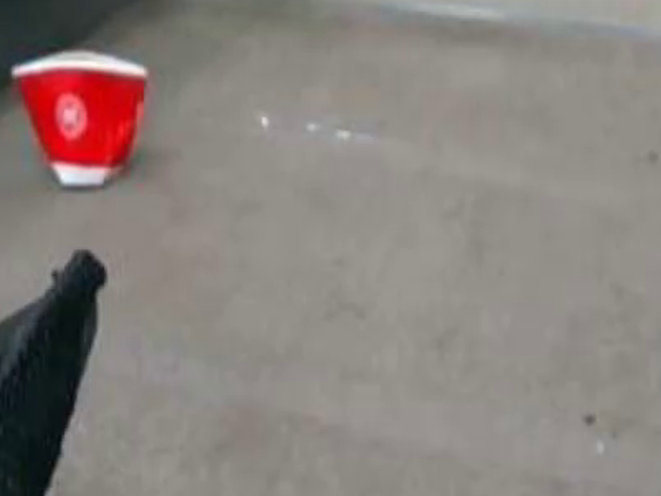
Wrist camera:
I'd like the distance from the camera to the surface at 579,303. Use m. 0.77
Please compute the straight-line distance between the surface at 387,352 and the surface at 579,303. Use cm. 20
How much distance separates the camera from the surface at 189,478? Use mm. 622
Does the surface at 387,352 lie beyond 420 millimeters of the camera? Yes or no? Yes
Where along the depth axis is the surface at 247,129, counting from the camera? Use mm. 1097
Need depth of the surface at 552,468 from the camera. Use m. 0.61
